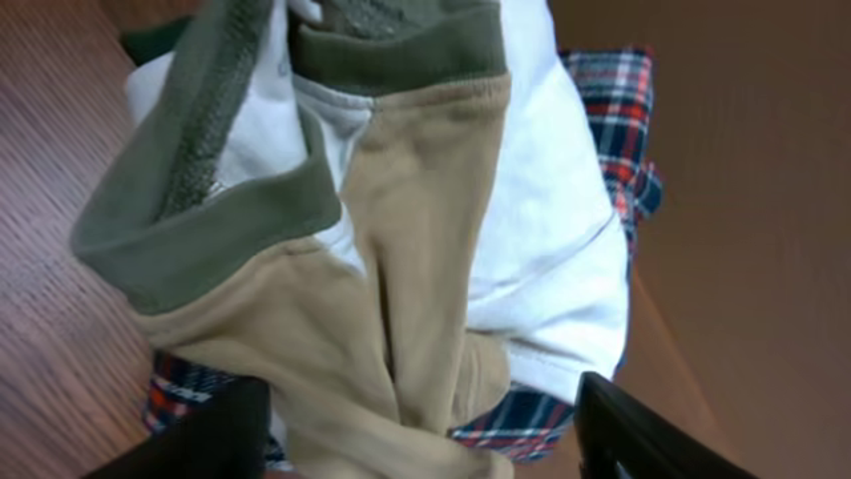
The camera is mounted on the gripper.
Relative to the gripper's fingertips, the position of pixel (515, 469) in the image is lower.
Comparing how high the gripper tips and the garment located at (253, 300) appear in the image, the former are lower.
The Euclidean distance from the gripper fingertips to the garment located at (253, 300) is 44 millimeters.
